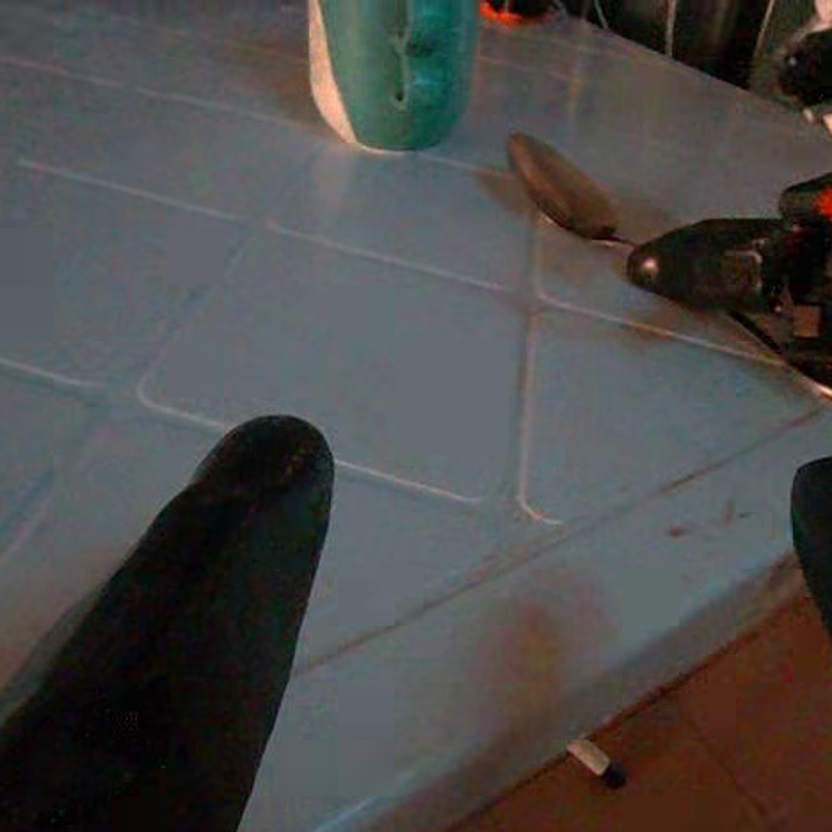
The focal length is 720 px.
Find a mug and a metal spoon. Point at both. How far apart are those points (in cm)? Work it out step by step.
Mug: at (392, 61), depth ≈ 30.1 cm
Metal spoon: at (576, 205), depth ≈ 29.8 cm
Gap across the image ≈ 9.9 cm
Depth gap = 30.1 - 29.8 = 0.3 cm
Total distance = √(gap across the image² + depth gap²) = √(9.9² + 0.3²) = 9.9 cm
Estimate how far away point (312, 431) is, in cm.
9.5
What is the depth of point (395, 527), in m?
0.168
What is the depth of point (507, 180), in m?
0.333
